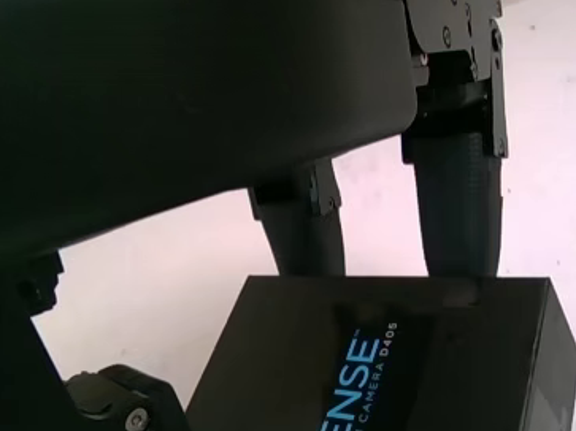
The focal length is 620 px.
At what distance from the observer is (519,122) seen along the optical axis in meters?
0.27

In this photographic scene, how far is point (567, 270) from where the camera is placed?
20.7 cm

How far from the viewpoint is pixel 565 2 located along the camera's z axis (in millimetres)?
313

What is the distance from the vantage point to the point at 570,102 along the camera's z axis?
10.38 inches

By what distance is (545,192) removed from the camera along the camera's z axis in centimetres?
23.5

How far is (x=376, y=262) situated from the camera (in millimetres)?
248
